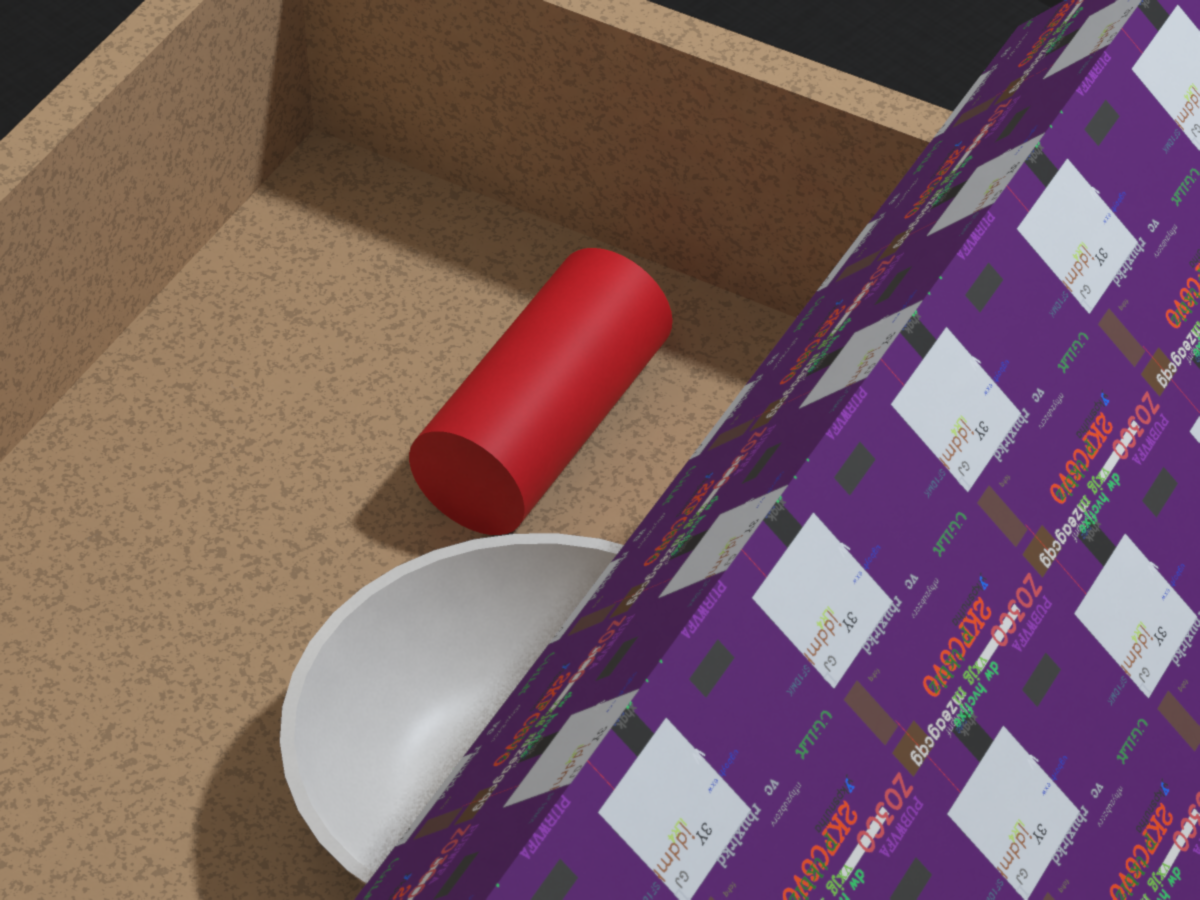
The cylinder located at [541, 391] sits 82 centimeters from the camera.
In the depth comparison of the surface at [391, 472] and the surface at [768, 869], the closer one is the surface at [768, 869].
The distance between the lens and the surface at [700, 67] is 84 centimeters.
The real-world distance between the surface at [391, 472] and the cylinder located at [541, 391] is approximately 5 centimeters.
